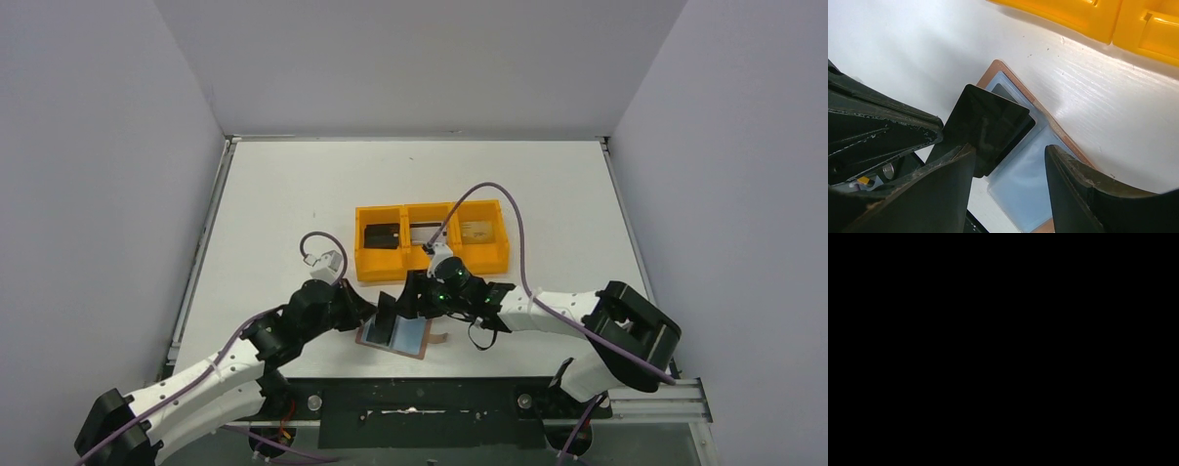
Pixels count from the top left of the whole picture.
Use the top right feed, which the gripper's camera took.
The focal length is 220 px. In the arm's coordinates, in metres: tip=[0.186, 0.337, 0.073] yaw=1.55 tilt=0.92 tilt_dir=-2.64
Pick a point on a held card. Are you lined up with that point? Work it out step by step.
Held card: at (989, 122)
Where the gripper would land, going straight down: (1043, 136)
Error right in the picture ≈ -0.023 m
Error up in the picture ≈ 0.015 m
Picture right, in the arm's axes = (cos(yaw), sin(yaw)) = (cos(1.55), sin(1.55)) = (0.021, 1.000)
Picture up, in the arm's axes = (-sin(yaw), cos(yaw)) = (-1.000, 0.021)
Move = error right * picture right + error up * picture up = -0.023 * (0.021, 1.000) + 0.015 * (-1.000, 0.021) = (-0.015, -0.023) m
Target = tip + move = (0.186, 0.337) + (-0.015, -0.023) = (0.171, 0.314) m
Distance to move = sqrt((-0.015)^2 + (-0.023)^2) = 0.027 m
Lined up (within 0.02 m)? 0.027 >= 0.02, so no
